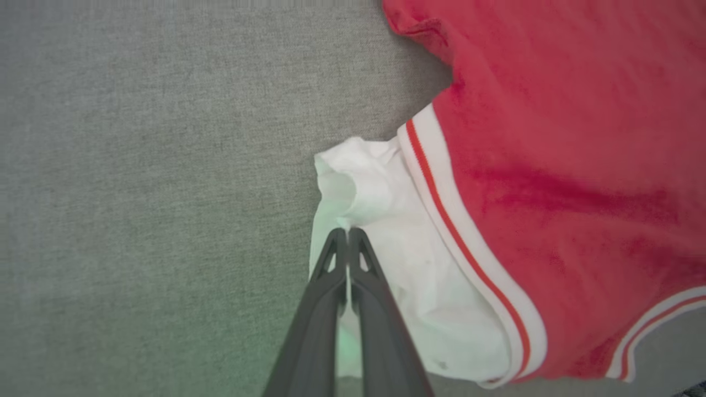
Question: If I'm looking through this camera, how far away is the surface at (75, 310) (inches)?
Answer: 4.7 inches.

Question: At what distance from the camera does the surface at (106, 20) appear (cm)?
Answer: 14.1 centimeters.

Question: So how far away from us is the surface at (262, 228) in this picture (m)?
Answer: 0.136 meters.

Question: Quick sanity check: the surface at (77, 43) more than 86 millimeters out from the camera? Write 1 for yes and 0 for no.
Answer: 1

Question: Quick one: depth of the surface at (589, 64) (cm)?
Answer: 18.0 centimeters.

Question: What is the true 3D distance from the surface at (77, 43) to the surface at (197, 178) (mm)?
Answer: 103 millimeters.

